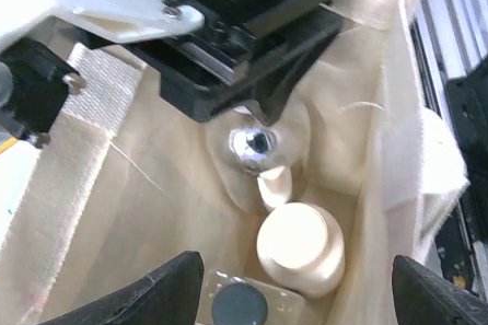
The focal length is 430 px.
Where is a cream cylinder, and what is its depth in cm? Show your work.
Pixel: (299, 239)
Opposite edges: (257, 250), (344, 250)
Span in pixels = 344 - 257 = 87 px
Physical span: about 6.8 cm
Depth = focal length * physical span / span in pixels = 430 * 6.8 / 87 = 33.6 cm
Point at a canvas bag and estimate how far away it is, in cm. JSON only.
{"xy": [127, 193], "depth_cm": 23.3}
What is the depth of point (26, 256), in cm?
19.2
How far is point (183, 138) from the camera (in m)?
0.29
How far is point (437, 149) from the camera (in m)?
0.17
